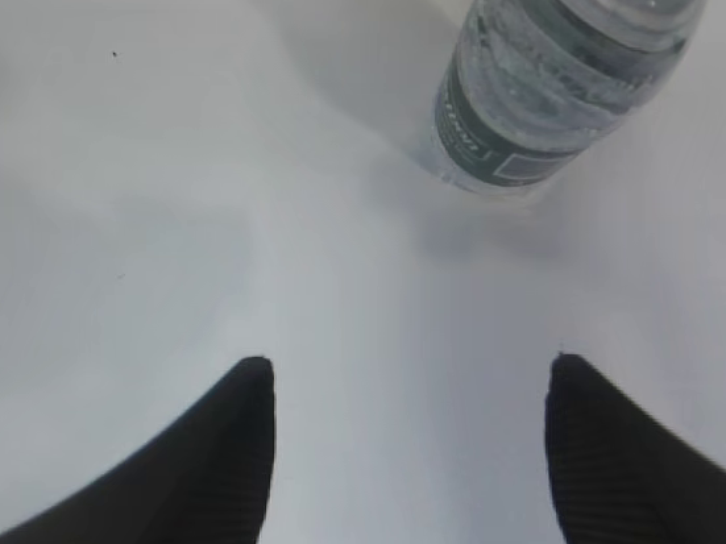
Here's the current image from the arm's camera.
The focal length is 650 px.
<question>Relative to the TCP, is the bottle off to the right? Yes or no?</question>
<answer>Yes</answer>
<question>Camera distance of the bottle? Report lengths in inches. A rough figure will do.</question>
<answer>6 inches</answer>
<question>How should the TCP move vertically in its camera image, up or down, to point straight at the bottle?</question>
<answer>Up</answer>
